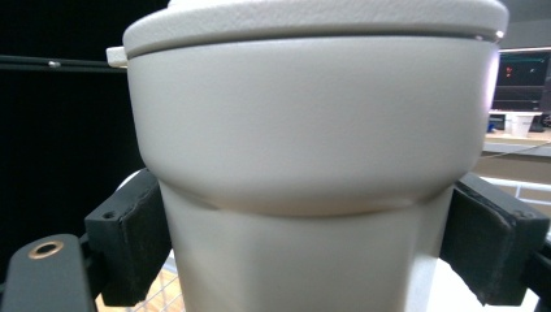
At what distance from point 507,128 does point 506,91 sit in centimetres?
30.2

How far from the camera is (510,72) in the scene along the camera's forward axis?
1460 millimetres

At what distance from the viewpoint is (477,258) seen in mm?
71

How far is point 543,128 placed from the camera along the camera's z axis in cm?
140.0

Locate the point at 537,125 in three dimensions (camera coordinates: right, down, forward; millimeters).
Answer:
(1292, -149, 1382)

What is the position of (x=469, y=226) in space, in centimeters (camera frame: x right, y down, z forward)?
(5.0, 1.8, 7.2)

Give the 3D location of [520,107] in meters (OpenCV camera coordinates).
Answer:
(1.293, -0.255, 1.477)

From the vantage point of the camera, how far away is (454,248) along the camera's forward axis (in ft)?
0.256

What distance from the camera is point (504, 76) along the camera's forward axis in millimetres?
1472

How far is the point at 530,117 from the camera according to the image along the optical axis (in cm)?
124.9

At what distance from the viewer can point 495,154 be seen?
4.071 feet

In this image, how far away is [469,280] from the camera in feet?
0.241

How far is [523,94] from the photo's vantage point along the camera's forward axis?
1461 mm
